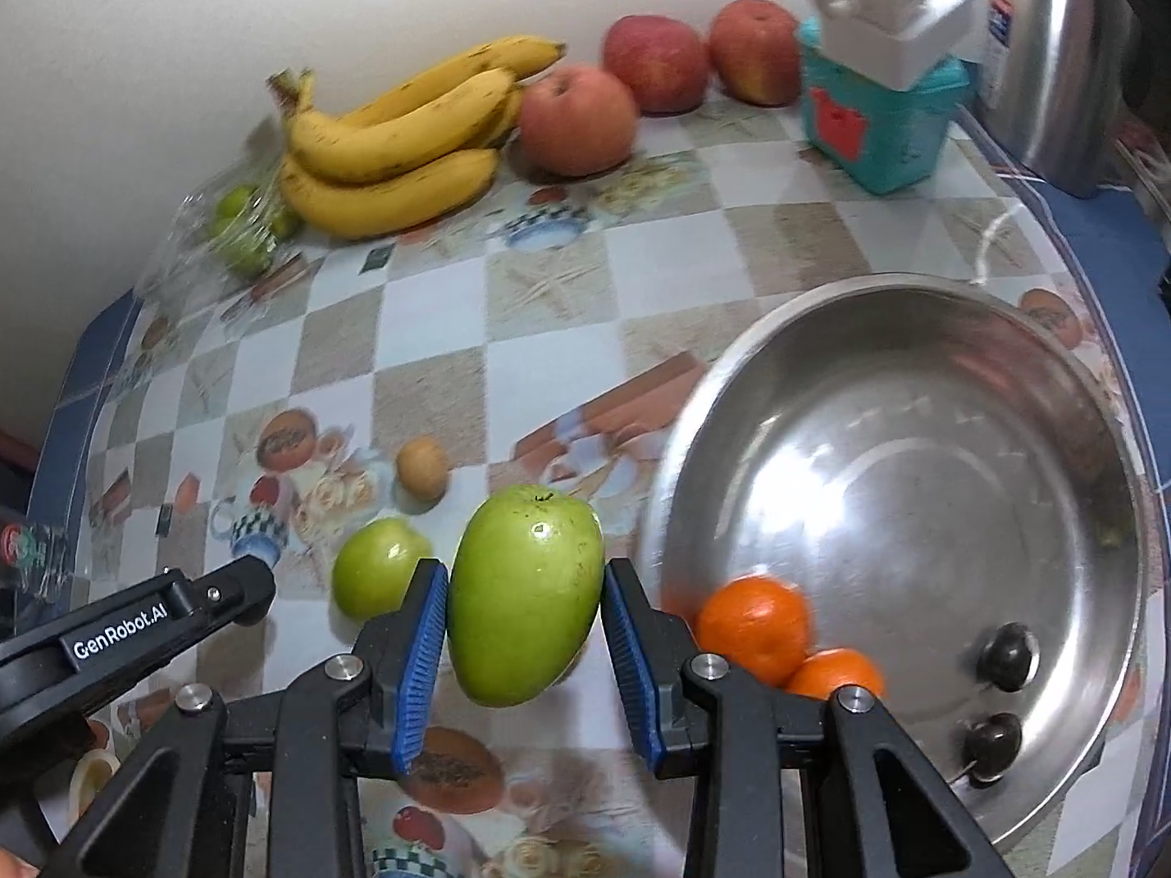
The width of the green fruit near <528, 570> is 3 centimetres.
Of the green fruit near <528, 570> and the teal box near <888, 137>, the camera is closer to the green fruit.
